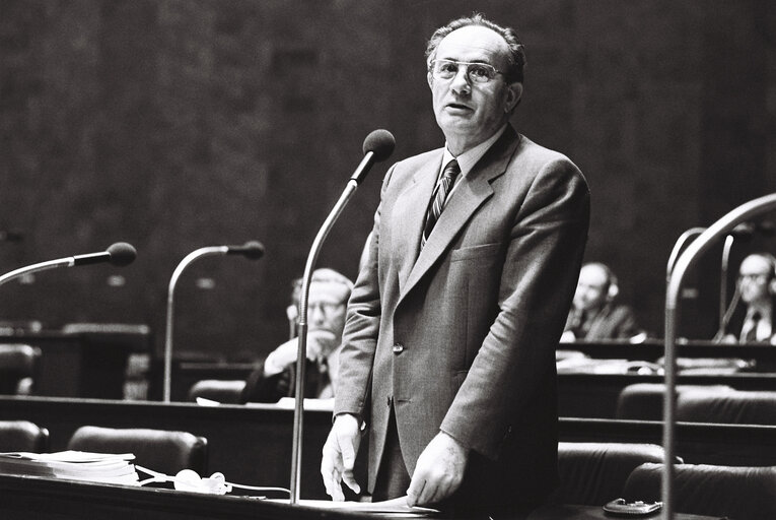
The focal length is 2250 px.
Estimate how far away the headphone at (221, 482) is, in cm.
499.2
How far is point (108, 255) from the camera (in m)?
6.809
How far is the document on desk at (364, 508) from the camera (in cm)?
412.1
